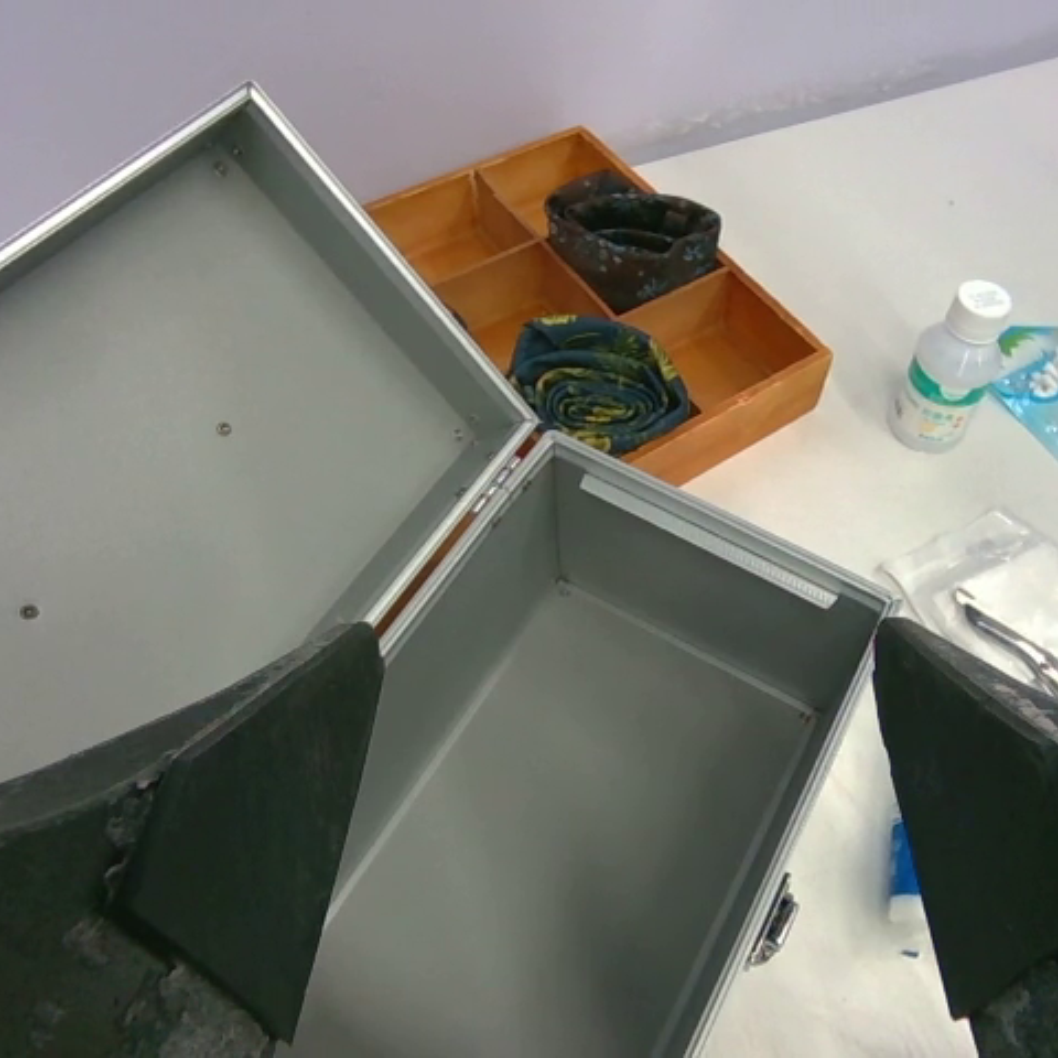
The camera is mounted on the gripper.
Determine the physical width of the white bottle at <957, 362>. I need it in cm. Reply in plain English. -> The white bottle at <957, 362> is approximately 4.2 cm in width.
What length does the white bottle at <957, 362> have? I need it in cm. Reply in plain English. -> The overall length of the white bottle at <957, 362> works out to 10.3 cm.
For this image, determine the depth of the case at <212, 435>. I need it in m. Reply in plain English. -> From the viewpoint of this photo, the case at <212, 435> is 0.303 m away.
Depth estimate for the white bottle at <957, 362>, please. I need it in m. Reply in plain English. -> Relative to the camera, the white bottle at <957, 362> sits at a depth of 0.457 m.
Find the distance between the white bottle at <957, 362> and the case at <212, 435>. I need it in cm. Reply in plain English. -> The straight-line distance between the white bottle at <957, 362> and the case at <212, 435> is 36.0 cm.
